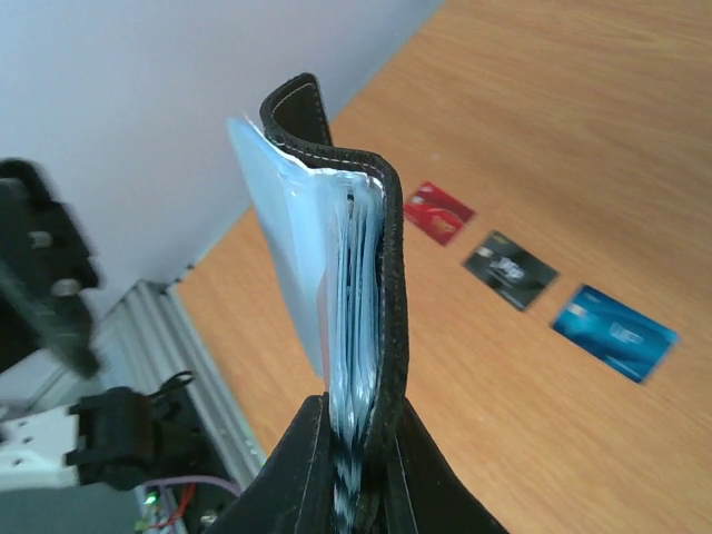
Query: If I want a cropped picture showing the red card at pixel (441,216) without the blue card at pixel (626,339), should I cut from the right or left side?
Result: Right
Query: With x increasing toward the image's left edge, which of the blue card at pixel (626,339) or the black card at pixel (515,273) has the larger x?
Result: The black card
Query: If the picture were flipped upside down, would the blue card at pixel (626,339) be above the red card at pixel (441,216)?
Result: Yes
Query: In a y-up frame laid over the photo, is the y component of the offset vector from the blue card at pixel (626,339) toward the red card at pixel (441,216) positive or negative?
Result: Positive
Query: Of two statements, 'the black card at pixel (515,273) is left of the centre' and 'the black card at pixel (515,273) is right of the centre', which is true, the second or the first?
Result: The second
